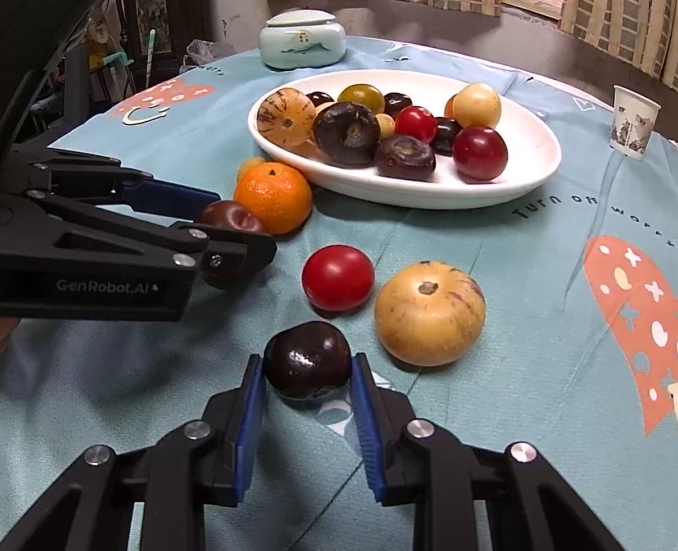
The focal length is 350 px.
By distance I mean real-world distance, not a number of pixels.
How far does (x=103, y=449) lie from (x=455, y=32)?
1214mm

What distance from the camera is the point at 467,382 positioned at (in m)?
0.134

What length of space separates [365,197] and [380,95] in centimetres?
13.1

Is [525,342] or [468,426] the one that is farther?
[525,342]

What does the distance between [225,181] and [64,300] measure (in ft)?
0.584

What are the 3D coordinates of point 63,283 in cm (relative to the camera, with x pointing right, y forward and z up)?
(-7.3, 7.0, -0.2)

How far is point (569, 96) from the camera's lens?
417 mm

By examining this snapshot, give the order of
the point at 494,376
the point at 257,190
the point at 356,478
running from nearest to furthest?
the point at 356,478 → the point at 494,376 → the point at 257,190

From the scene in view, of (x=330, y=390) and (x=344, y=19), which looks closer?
(x=330, y=390)

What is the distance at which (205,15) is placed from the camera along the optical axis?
1.178 meters

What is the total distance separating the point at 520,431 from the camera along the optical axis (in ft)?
0.387

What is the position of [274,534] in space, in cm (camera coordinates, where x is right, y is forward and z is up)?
(-2.0, 9.3, -8.9)

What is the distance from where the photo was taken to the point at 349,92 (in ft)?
0.860

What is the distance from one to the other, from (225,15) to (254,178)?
161.6 centimetres

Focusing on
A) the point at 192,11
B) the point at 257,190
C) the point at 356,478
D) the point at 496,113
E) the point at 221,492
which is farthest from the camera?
the point at 192,11

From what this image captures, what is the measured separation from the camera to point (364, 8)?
3.070 ft

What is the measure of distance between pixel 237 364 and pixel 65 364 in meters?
0.094

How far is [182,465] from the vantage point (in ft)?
0.189

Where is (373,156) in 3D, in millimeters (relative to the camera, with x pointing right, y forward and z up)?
(25, 227, 81)

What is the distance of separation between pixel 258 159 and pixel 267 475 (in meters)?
0.186

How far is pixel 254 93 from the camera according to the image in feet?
1.191

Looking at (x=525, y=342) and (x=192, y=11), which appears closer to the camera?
(x=525, y=342)

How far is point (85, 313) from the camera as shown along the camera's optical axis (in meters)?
0.078
